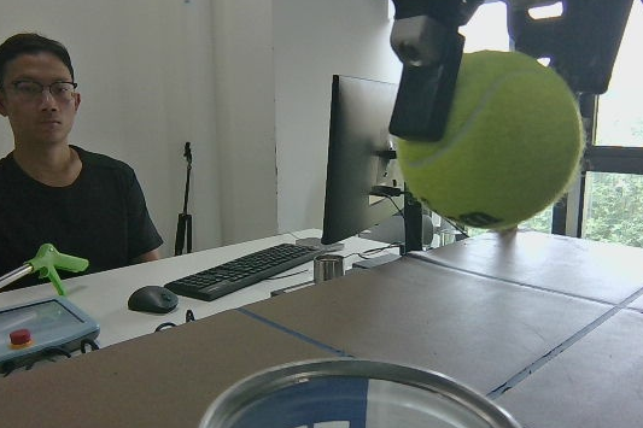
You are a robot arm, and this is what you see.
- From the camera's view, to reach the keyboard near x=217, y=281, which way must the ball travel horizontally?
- Left
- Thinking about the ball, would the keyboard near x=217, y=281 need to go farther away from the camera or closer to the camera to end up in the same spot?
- Closer
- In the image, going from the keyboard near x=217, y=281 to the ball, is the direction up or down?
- Up
